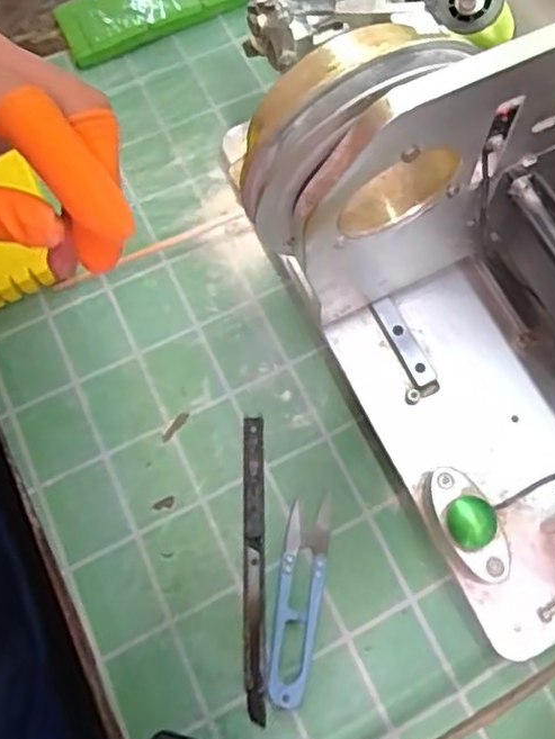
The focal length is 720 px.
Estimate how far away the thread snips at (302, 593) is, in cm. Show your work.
Endpoints: (324, 499), (296, 709)
Real size ~ 10.9 cm
Apparent size = sqrt((324 - 296)**2 + (709 - 499)**2) = 212 px
Distance from the camera = focal length * real size / apparent size = 720 * 10.9 / 212 = 37.0 cm
